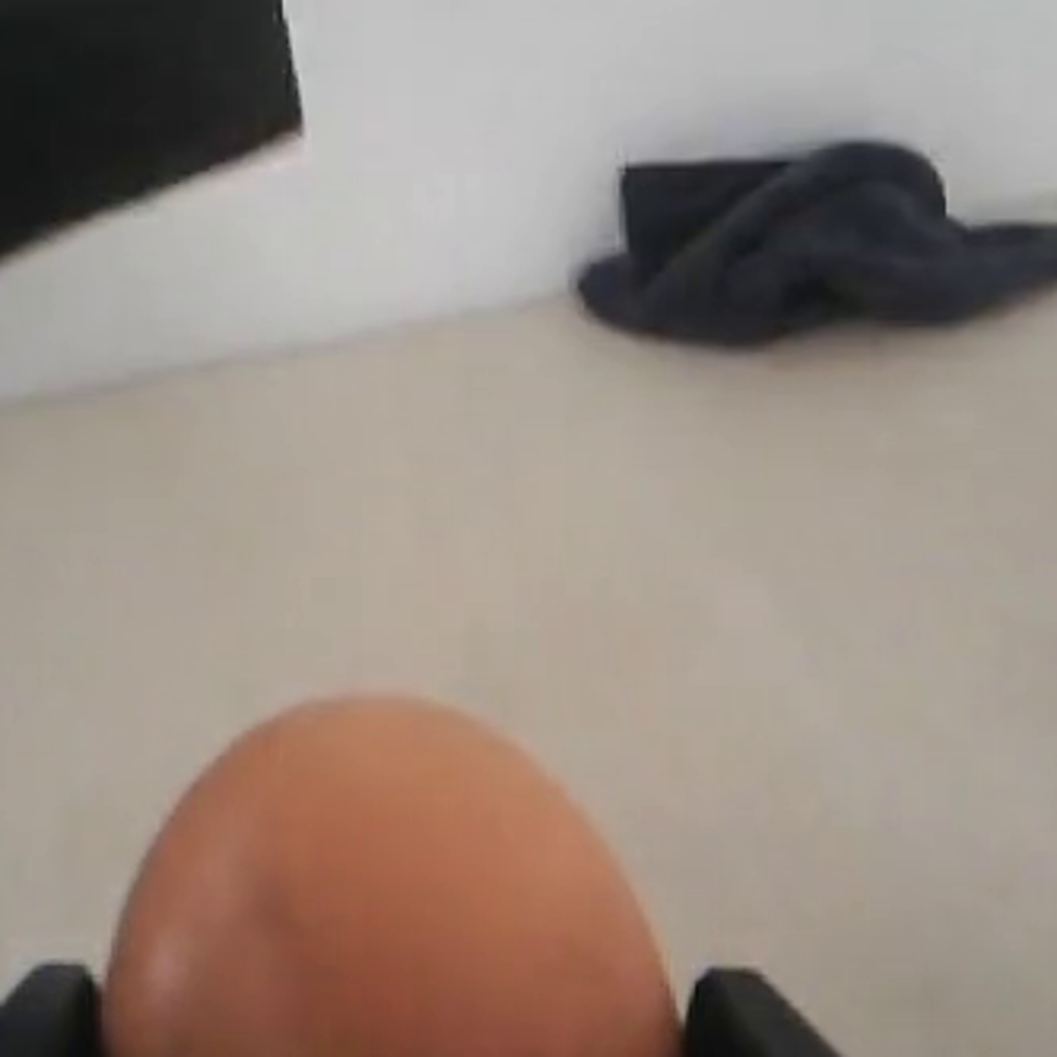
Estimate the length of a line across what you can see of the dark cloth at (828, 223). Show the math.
Physical span ≈ 7.4 cm
Edges: (821, 150), (839, 317)
Span in the image = √((839 - 821)² + (317 - 150)²) = 168 px
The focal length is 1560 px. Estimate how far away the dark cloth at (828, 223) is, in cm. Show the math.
Depth = focal length × physical span / span in the image = 1560 × 7.4 / 168 = 68.7 cm
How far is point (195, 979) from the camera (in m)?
0.102
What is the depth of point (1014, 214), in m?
0.756
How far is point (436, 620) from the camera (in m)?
0.520
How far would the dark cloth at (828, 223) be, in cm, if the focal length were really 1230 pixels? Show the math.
Depth = focal length × physical span / span in the image = 1230 × 7.4 / 168 = 54.2 cm
